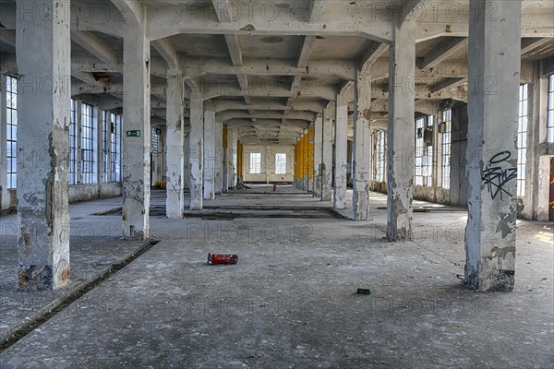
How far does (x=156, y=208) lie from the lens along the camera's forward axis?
15422mm

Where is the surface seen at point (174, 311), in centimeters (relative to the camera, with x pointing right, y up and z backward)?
(-104, -129, -433)

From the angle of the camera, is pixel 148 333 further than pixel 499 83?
No

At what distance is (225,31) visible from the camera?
880 cm

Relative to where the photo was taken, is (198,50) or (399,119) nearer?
(399,119)

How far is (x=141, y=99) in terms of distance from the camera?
8.51m

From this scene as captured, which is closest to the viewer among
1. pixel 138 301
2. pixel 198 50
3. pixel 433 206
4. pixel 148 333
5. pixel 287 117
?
pixel 148 333

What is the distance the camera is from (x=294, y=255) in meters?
7.23

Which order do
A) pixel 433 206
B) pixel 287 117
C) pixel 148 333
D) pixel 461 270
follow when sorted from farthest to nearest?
pixel 287 117, pixel 433 206, pixel 461 270, pixel 148 333

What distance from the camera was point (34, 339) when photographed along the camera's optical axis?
356 cm

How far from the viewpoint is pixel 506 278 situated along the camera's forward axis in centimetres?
522

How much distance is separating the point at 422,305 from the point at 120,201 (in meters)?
17.1

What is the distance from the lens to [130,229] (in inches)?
340

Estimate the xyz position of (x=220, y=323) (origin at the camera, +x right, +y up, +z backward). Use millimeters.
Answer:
(-532, -1302, -4004)

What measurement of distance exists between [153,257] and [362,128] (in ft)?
24.8

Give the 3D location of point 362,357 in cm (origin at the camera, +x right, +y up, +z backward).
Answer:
(66, -134, -330)

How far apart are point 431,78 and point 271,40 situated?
7.40 meters

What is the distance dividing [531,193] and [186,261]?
11552 mm

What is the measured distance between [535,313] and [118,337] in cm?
408

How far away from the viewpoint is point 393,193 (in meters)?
8.89

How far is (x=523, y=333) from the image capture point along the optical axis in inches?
150

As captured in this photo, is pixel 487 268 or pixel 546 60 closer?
pixel 487 268

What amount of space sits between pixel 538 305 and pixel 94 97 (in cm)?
2057
